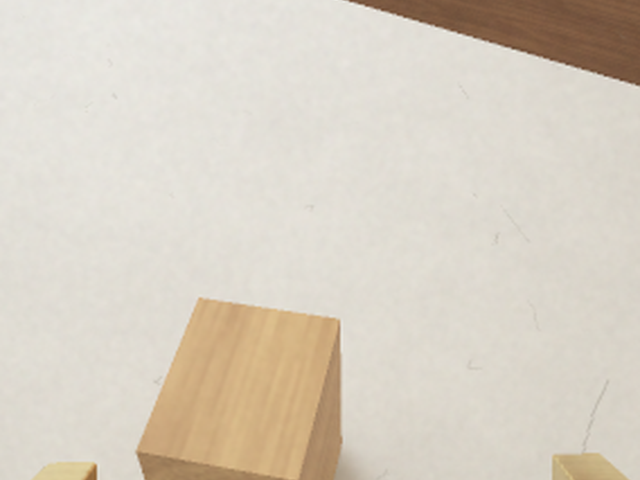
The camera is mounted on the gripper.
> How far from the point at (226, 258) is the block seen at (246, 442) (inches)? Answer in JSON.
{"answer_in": 4.3}
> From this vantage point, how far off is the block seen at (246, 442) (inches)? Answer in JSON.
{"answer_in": 6.9}
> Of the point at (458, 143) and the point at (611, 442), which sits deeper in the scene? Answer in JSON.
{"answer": "point at (458, 143)"}
